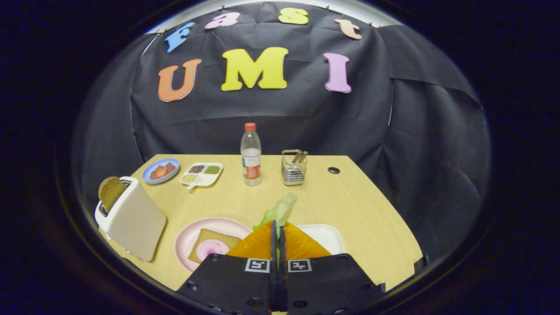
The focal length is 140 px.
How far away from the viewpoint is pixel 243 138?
0.402 meters

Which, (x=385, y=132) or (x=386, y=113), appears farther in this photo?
(x=385, y=132)

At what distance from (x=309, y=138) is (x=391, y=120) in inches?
23.50

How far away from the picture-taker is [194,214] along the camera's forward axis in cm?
31.8

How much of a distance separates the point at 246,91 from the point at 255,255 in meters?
0.794

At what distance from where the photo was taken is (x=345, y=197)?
17.30 inches

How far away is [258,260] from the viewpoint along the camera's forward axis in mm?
62

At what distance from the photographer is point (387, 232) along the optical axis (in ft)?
0.889

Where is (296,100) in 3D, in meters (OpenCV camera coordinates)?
(0.071, -0.379, 0.705)

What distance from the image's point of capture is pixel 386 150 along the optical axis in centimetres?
75.7

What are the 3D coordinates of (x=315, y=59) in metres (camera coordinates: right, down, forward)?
(0.176, -0.653, 0.573)

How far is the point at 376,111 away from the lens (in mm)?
706

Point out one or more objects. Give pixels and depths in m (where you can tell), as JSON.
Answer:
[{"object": "leafy greens", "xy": [280, 211]}, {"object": "white divided dish", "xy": [202, 174], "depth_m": 0.493}, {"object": "clear water bottle", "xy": [250, 154]}, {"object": "bench", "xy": [350, 206], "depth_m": 0.401}, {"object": "wire holder", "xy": [293, 168]}, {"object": "blue dish", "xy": [161, 170]}]

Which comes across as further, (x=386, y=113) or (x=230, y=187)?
(x=386, y=113)

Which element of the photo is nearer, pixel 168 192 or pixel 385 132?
pixel 168 192

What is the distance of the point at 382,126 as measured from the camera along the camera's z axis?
740mm

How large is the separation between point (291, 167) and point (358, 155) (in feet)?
2.064

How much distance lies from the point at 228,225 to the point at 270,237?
0.243 meters
